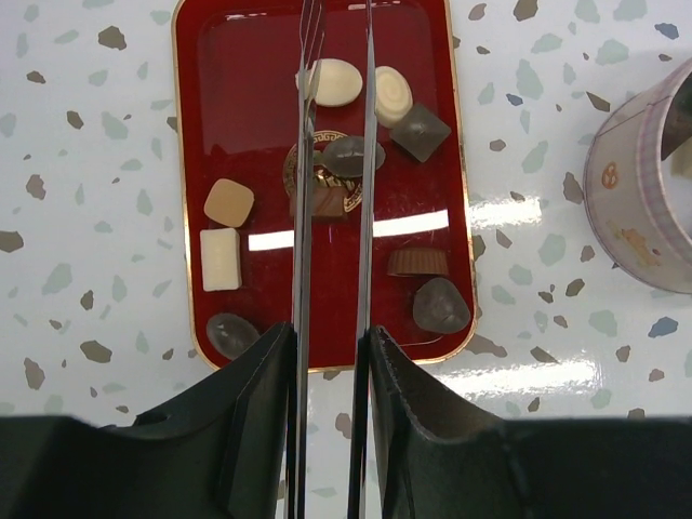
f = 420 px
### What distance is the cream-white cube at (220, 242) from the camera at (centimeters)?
24.8 cm from the camera.

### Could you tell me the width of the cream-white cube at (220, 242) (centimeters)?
That'd be about 2.2 cm.

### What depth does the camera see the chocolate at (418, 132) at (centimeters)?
24.7 cm from the camera.

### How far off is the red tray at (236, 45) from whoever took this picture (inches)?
Maybe 10.6 in.

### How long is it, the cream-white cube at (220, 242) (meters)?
I make the cream-white cube at (220, 242) about 0.036 m.

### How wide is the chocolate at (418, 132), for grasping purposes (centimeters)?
About 2.6 cm across.

